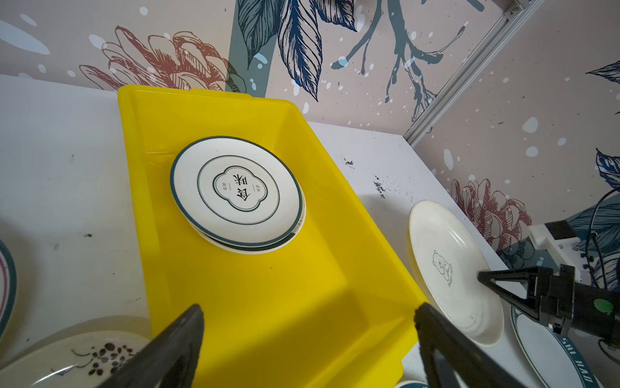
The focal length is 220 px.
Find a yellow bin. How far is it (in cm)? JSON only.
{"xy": [308, 309], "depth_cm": 27.8}
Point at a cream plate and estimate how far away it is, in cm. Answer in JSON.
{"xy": [80, 360], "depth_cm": 17.7}
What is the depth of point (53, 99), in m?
0.31
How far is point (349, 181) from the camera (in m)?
0.49
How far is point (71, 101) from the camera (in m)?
0.32
